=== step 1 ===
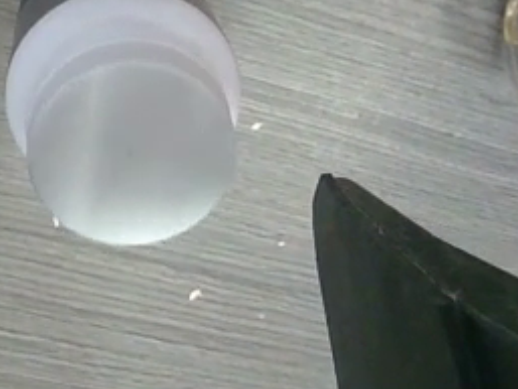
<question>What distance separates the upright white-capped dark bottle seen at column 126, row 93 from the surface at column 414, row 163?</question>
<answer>~5.8 inches</answer>
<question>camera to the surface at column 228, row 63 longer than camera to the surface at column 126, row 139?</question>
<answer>Yes</answer>
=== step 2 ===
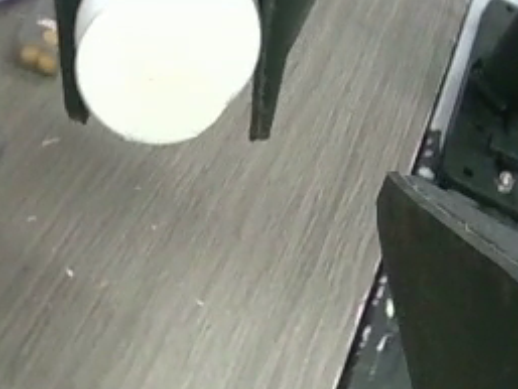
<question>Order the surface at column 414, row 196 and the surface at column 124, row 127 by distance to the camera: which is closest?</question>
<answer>The surface at column 414, row 196</answer>
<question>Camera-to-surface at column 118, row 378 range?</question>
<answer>~13.3 inches</answer>
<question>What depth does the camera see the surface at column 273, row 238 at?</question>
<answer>~16.0 inches</answer>
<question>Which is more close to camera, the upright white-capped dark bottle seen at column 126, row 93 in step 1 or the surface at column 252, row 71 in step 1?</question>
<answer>The upright white-capped dark bottle seen at column 126, row 93 in step 1</answer>
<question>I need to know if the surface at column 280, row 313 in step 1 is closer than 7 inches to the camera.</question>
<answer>No</answer>
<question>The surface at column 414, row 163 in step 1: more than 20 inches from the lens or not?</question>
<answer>No</answer>
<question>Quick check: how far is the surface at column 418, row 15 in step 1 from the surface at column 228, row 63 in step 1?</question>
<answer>~3.8 inches</answer>
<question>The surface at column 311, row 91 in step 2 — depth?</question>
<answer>~18.9 inches</answer>
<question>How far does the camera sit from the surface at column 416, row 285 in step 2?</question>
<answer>~5.4 inches</answer>
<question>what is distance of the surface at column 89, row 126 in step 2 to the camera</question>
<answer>~16.2 inches</answer>
